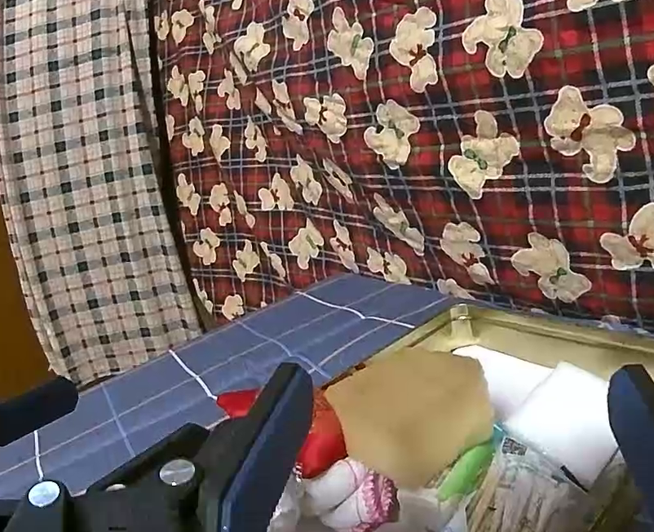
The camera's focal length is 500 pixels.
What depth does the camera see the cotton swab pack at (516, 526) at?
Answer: About 17.2 centimeters.
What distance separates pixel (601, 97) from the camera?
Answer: About 30.3 centimeters.
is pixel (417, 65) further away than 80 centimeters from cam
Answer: No.
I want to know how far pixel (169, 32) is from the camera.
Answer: About 88.9 centimeters.
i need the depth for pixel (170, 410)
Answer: About 43.5 centimeters.
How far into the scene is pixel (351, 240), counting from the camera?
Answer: About 67.6 centimeters.
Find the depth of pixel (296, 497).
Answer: About 24.8 centimeters.
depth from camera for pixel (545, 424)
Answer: About 21.6 centimeters.
